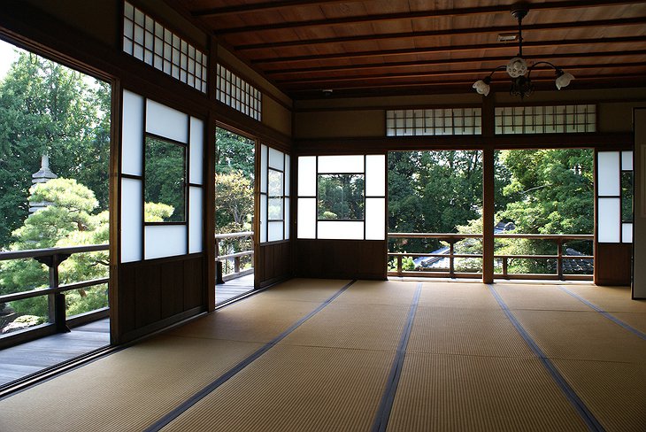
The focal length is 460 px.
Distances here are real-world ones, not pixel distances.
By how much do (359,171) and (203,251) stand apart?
3.57 meters

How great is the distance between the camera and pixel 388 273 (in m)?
8.46

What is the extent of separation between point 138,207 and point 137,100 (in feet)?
2.98

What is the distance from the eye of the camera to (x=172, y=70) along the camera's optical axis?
4438mm

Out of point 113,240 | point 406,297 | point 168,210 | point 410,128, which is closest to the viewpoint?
point 113,240

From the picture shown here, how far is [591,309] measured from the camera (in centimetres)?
527

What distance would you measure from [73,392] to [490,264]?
6248mm

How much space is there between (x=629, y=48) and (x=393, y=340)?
4673 mm

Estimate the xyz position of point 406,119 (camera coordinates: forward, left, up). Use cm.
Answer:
(772, -139, 160)

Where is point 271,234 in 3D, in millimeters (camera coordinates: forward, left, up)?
(7125, 795, -279)

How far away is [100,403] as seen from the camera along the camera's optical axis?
255 cm

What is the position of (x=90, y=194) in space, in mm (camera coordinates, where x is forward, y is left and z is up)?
(8406, 4209, 393)

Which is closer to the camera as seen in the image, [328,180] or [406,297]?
[406,297]

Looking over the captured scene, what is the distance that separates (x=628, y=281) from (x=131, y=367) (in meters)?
7.29

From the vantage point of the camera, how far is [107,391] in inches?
107

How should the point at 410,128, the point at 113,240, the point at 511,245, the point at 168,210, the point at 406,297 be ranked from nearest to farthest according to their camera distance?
the point at 113,240 < the point at 168,210 < the point at 406,297 < the point at 410,128 < the point at 511,245

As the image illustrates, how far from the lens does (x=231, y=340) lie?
3.94 m

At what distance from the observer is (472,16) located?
471 centimetres

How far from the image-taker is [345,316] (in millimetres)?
4867

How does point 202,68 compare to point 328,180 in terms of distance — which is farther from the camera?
point 328,180

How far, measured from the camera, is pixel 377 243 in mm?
7727

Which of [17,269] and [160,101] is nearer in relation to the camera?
[160,101]

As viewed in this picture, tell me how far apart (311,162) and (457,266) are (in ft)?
21.3
